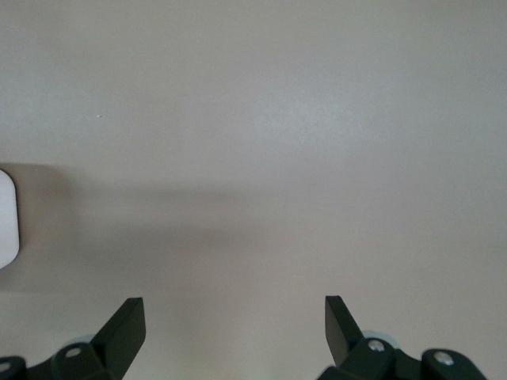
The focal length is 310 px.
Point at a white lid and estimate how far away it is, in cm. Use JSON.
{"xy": [7, 222], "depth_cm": 55.5}
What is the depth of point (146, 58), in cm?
55.6
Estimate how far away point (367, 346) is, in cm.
10.5
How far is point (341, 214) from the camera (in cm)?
59.4
